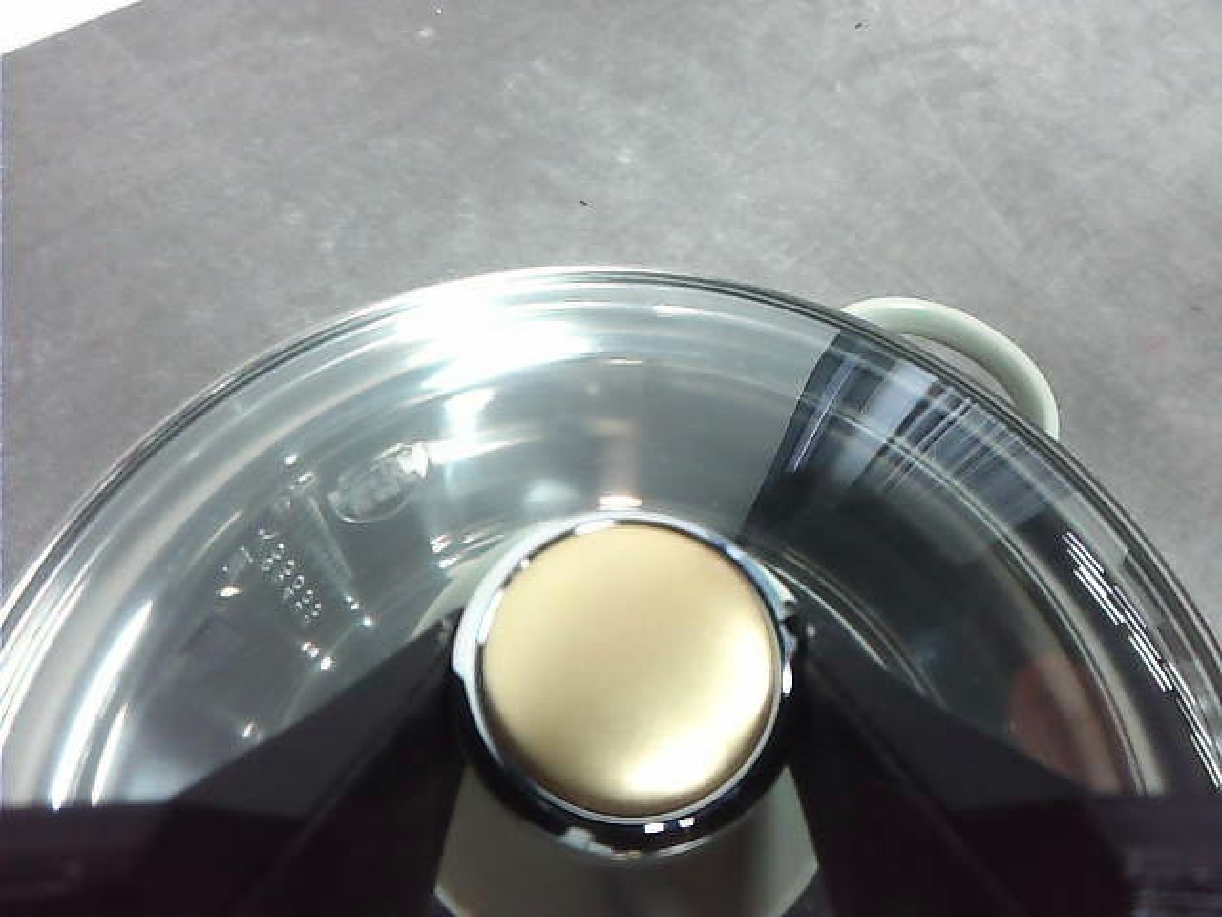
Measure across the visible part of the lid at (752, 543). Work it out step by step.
Real size ≈ 22.8 cm
Edges: (54, 543), (1144, 543)
Size in the image = 1144 − 54 = 1090 px
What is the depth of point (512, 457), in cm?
22.0
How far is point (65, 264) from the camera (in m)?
0.401
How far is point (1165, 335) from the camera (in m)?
0.405
